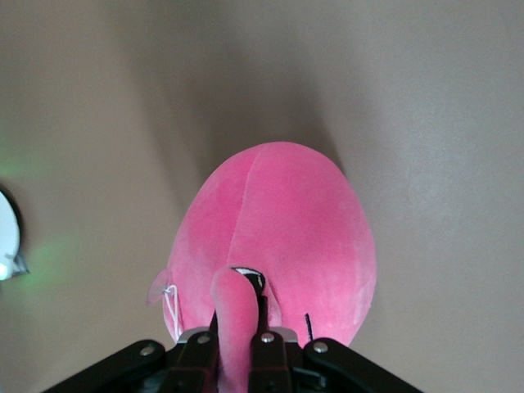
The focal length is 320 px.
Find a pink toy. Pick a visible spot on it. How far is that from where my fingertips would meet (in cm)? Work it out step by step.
Where the fingertips would meet: at (243, 313), depth ≈ 16.4 cm
Pink toy: at (277, 212), depth ≈ 19.0 cm
Forward = object depth - fingertip depth = 19.0 - 16.4 = 2.6 cm
Right of the fingertips ≈ 1.9 cm
Down from the fingertips ≈ -5.1 cm
Distance = √(forward² + right² + down²) = √(2.6² + 1.9² + (-5.1)²) = 6.0 cm
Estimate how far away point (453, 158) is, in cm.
29.2
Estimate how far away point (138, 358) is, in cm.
10.5
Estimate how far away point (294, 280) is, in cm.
17.6
